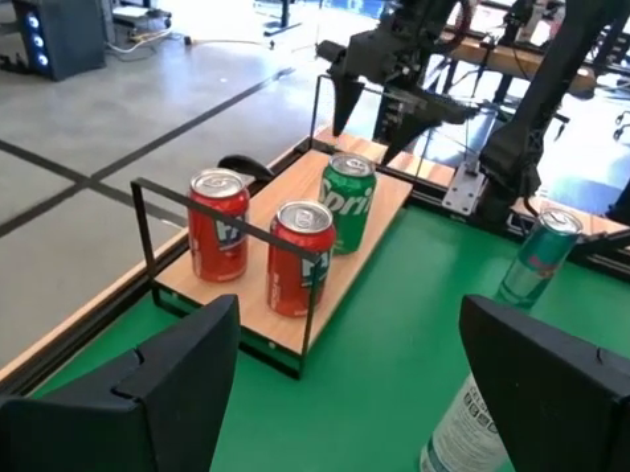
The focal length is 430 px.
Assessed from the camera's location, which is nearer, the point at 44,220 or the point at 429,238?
the point at 429,238

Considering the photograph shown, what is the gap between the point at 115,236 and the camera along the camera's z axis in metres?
1.859

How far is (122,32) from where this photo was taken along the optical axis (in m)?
3.934

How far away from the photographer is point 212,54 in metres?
3.997

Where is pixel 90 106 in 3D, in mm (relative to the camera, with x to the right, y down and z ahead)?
(-1507, -870, 2850)

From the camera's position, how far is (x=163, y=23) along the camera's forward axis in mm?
4046

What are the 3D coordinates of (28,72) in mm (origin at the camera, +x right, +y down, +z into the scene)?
(-2127, -1217, 3136)

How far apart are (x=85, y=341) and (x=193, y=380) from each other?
1.553ft

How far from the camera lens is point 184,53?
3.937m

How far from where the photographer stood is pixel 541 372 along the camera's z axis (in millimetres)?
74

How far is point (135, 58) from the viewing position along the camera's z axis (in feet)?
12.073

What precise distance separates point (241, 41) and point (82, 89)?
6.136ft

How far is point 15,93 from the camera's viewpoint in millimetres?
2864

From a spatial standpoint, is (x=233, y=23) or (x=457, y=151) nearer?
(x=457, y=151)

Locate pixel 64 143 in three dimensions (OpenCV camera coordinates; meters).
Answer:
(-1.431, -0.528, 2.418)

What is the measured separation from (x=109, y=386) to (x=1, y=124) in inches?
122.93

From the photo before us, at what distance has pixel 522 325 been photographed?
0.279 ft

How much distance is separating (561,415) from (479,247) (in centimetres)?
68.9

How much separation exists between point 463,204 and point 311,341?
0.428m

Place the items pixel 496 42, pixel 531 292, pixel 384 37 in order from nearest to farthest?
1. pixel 384 37
2. pixel 531 292
3. pixel 496 42

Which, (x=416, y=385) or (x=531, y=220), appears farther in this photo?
(x=531, y=220)

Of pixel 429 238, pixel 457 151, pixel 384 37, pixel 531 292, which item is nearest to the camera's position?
pixel 384 37

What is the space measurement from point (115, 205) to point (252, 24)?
3.460 m
